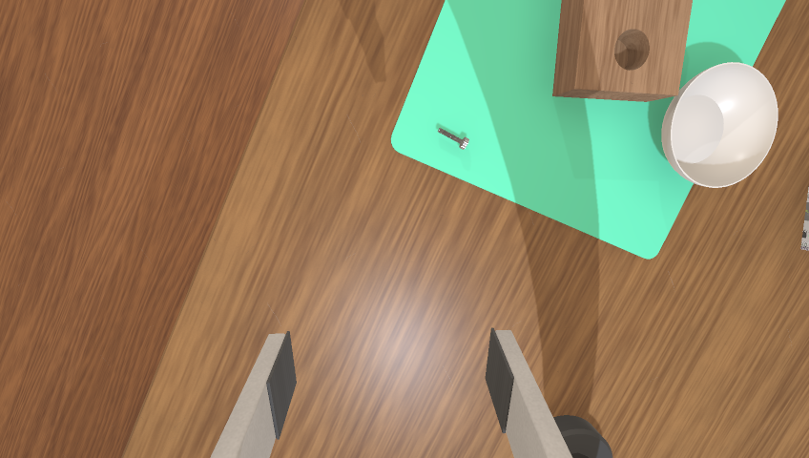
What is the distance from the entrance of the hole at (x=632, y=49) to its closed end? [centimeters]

2

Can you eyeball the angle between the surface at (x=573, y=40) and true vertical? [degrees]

0

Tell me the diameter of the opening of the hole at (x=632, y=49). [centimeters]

3

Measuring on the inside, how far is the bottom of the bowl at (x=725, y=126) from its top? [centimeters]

3

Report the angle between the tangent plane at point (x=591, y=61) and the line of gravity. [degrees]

90

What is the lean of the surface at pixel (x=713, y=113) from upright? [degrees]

90

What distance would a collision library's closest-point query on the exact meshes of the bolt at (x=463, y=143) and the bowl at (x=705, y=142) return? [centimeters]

16

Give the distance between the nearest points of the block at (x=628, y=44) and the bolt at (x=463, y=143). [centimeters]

8

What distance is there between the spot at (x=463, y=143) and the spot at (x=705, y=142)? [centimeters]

23

